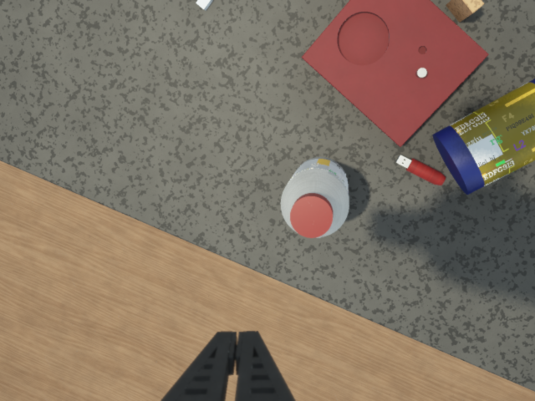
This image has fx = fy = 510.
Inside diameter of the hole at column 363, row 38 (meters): 0.04 meters
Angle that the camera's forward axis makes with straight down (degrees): 14 degrees
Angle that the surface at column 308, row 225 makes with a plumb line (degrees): 90 degrees
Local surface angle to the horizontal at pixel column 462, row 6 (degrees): 89 degrees
